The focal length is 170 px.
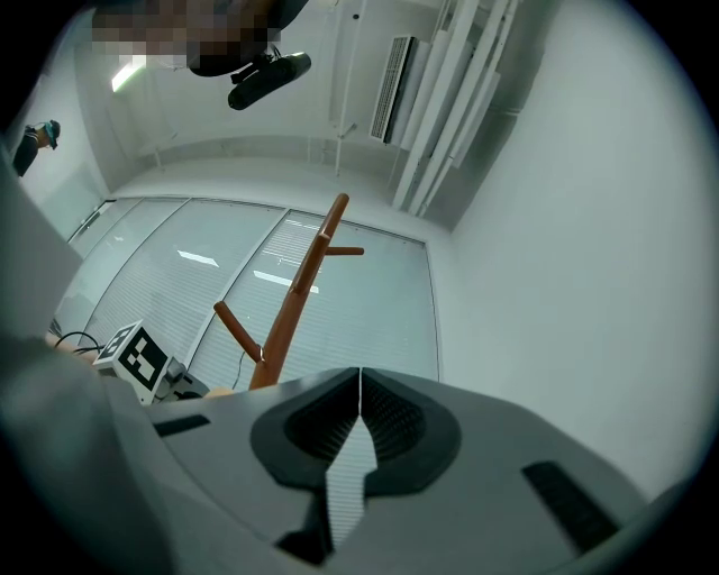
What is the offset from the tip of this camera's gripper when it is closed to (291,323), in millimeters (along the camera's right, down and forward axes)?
(-62, -14, 54)

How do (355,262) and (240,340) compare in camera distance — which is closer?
(240,340)

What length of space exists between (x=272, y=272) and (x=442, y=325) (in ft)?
2.88

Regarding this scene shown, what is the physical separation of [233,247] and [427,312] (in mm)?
1089

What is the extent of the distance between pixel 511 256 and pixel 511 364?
479 mm

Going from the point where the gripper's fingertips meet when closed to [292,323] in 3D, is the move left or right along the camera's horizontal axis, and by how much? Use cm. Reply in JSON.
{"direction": "left", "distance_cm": 6.2}

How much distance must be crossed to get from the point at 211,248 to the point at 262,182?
0.80 m

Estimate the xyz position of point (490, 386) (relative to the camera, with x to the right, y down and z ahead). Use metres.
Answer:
(0.564, 0.444, 0.567)

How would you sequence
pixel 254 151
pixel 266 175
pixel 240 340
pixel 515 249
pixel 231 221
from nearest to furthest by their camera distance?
1. pixel 240 340
2. pixel 515 249
3. pixel 231 221
4. pixel 266 175
5. pixel 254 151

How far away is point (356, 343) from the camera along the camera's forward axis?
2.243 ft

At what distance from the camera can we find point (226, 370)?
47.5 cm

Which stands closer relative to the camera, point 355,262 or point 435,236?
point 355,262

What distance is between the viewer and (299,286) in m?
0.17

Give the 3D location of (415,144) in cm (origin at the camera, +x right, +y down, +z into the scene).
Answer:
(35.3, -91.9, 88.9)

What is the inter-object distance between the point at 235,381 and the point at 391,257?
95.3 cm

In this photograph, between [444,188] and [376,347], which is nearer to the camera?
[376,347]

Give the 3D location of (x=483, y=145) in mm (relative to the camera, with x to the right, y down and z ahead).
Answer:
(918, -1047, 882)

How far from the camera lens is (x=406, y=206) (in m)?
1.28

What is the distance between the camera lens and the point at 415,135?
877 millimetres

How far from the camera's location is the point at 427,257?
1066mm

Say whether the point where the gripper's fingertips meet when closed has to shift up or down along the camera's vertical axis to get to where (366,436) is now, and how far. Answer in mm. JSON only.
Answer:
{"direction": "down", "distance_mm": 509}

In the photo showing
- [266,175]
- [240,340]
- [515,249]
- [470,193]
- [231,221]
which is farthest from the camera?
[266,175]

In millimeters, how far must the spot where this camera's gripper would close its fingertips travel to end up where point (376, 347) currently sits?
631

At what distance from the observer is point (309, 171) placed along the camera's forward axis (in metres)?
1.39

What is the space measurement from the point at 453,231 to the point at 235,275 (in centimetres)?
149.8

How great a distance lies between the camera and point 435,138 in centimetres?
85.1

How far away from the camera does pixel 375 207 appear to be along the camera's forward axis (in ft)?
4.05
